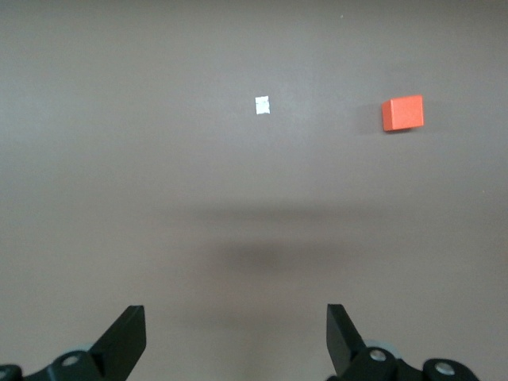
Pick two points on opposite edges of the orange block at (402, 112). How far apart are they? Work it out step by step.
True size ≈ 4.8 cm
Opposite edges: (401, 98), (405, 127)
Size in pixels = √((405 − 401)² + (127 − 98)²) = 29 px
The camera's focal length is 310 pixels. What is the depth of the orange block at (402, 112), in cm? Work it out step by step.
Depth = focal length × true size / size in pixels = 310 × 4.8 / 29 = 51.3 cm
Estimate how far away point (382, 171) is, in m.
0.545
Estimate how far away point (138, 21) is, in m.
0.544
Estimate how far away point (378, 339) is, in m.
0.590
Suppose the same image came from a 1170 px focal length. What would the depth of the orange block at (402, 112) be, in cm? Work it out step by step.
Depth = focal length × true size / size in pixels = 1170 × 4.8 / 29 = 193.7 cm
